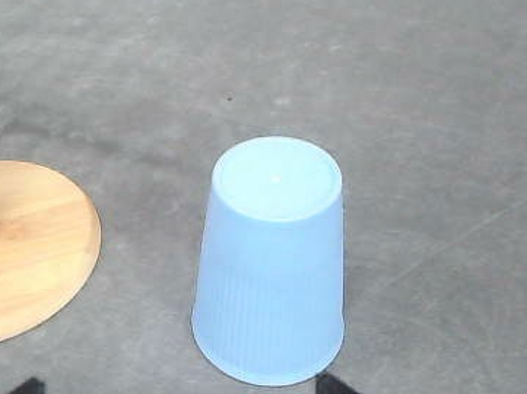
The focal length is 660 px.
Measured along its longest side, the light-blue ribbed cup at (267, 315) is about 125mm.
